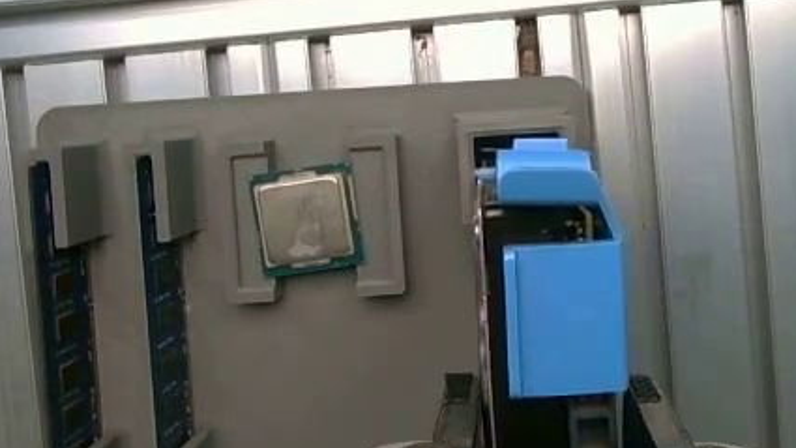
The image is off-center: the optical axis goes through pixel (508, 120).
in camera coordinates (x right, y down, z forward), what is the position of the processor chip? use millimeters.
-71, 40, 265
